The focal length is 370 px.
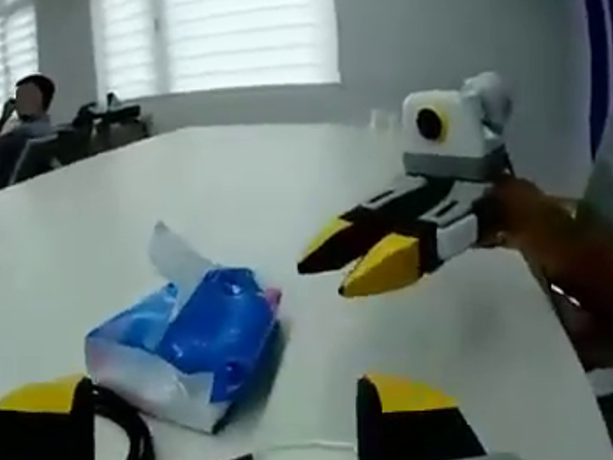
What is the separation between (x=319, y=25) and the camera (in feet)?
6.17

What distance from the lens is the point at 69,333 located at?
0.28 m

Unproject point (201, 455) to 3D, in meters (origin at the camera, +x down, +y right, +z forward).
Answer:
(0.138, -0.056, 0.190)

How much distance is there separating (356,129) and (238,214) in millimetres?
918

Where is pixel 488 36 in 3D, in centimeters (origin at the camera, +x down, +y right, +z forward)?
(-99.4, 103.6, 164.0)

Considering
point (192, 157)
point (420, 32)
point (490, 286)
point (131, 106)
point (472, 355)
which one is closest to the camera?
point (472, 355)

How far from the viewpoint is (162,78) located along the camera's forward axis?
217.3 centimetres

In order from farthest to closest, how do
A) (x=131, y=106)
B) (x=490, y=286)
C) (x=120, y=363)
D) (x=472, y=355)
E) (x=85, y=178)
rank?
1. (x=131, y=106)
2. (x=85, y=178)
3. (x=490, y=286)
4. (x=472, y=355)
5. (x=120, y=363)

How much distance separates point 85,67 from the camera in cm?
220.9

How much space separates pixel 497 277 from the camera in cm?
37.6

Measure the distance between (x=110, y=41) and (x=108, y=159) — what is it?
5.683 feet

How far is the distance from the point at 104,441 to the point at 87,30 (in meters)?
2.88

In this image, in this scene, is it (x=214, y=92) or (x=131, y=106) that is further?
(x=214, y=92)

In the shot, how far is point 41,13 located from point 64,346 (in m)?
3.24

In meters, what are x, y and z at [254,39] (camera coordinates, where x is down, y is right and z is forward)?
(-1.120, -0.272, 1.985)

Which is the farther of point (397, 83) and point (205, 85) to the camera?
point (205, 85)

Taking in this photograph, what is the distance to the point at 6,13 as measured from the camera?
2131 mm

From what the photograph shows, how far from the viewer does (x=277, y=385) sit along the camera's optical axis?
25.1cm

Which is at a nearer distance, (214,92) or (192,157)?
(192,157)

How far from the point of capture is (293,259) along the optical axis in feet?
1.40

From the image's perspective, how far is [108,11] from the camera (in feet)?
6.72

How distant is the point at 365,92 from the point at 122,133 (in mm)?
1423

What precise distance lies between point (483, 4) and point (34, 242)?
2172mm
